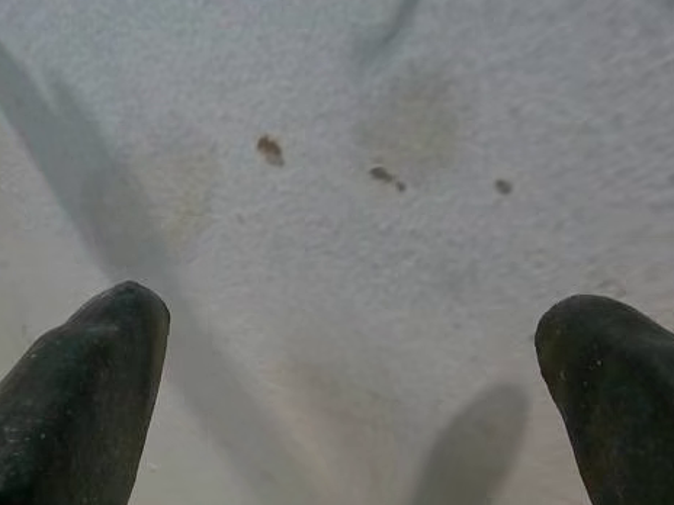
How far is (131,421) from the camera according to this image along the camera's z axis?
79mm

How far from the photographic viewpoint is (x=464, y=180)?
0.420 ft

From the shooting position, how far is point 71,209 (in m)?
0.226

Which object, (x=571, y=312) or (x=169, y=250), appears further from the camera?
(x=169, y=250)

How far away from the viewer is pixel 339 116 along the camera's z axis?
0.141m

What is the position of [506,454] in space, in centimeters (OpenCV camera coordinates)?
(4.1, 5.0, 14.5)

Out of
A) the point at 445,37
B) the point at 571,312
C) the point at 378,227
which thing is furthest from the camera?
the point at 378,227

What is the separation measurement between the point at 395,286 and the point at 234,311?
0.211 ft

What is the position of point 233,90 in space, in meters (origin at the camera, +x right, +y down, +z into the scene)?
(-0.028, -0.043, 0.158)

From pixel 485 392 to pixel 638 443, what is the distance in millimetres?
68

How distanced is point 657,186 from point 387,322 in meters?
0.069

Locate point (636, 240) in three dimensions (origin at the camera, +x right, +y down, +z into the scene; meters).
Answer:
(0.055, -0.002, 0.113)

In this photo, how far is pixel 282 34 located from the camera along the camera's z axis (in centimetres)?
14.2

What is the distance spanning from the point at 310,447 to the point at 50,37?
6.47 inches

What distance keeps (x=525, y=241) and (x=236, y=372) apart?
11.4 centimetres

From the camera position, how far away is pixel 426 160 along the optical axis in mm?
132

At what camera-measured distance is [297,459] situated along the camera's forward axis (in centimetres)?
19.6

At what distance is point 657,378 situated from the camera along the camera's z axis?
0.074 metres

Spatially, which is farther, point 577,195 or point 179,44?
point 179,44

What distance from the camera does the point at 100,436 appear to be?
0.224 ft

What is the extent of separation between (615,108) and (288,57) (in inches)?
2.90

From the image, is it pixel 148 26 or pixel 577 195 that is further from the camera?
pixel 148 26

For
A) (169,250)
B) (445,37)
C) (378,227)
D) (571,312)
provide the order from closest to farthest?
(571,312)
(445,37)
(378,227)
(169,250)
